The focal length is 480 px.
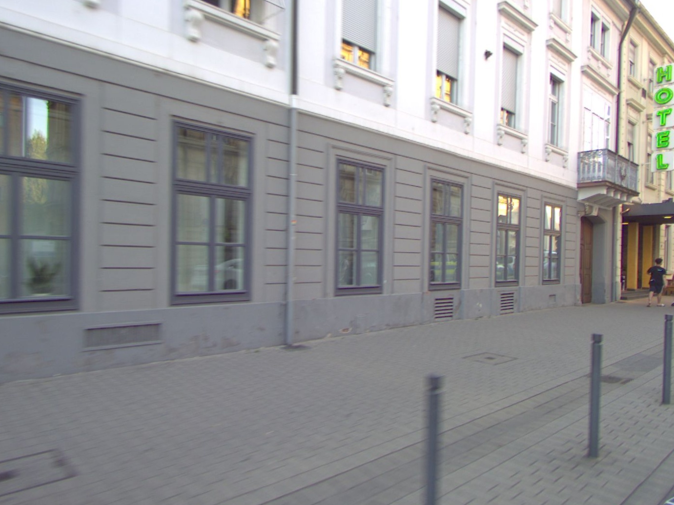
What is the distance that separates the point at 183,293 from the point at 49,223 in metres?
1.91

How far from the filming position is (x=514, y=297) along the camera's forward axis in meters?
13.8

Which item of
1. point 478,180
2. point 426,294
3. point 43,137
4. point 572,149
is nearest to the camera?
point 43,137

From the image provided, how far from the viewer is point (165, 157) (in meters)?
6.38

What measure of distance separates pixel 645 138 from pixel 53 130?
78.7 feet

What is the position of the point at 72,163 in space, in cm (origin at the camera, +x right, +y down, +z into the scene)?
(-316, -103, 555)

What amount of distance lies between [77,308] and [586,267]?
1822 cm

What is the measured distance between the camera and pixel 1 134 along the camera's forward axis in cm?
506

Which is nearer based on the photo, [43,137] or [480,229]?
[43,137]

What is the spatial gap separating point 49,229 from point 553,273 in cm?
1449

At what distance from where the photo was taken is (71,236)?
5.56 metres

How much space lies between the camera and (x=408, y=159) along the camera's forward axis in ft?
34.0

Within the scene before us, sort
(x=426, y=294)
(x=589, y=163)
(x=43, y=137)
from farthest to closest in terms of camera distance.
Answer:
(x=589, y=163), (x=426, y=294), (x=43, y=137)

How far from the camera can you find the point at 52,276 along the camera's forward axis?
5677 millimetres

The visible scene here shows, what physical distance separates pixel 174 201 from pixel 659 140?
888 inches

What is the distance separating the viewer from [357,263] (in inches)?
369

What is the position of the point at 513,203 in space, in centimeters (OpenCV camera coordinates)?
(496, -133, 1427)

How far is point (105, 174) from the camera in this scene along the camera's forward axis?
5809 mm

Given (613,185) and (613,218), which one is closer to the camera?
(613,185)

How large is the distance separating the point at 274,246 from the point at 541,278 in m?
10.4

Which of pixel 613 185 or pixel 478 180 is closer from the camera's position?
pixel 478 180

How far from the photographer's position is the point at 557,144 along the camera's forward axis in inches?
614

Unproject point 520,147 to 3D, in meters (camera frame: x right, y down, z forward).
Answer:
(5.01, -2.78, 13.99)
